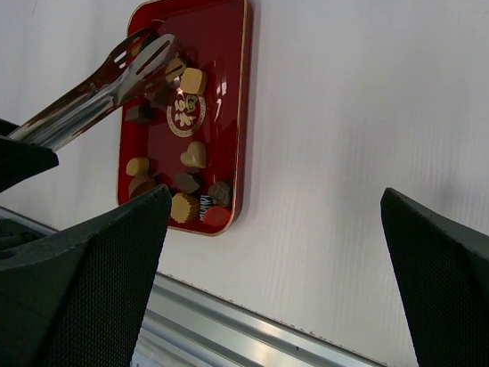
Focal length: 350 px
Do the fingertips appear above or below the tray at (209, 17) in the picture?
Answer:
below
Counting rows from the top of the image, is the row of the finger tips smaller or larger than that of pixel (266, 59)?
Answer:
larger
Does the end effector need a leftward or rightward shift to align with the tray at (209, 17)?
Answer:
left
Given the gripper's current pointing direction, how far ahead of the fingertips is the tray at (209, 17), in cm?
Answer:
approx. 25.4 cm
